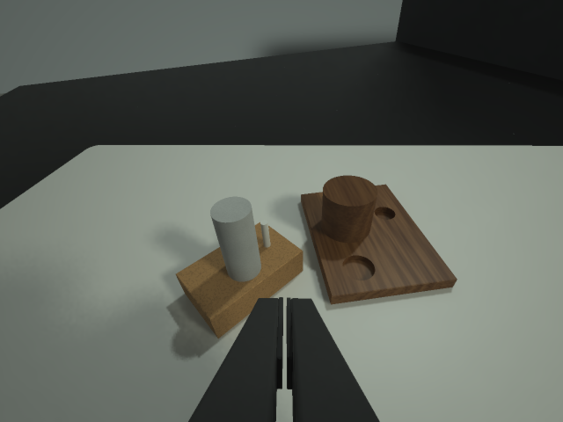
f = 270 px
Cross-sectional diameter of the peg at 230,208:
2 centimetres
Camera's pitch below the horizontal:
39 degrees
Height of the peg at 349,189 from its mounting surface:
4 centimetres
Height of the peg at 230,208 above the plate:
5 centimetres
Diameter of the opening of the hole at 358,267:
2 centimetres
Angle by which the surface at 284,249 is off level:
0 degrees
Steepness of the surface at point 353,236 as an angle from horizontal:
90 degrees
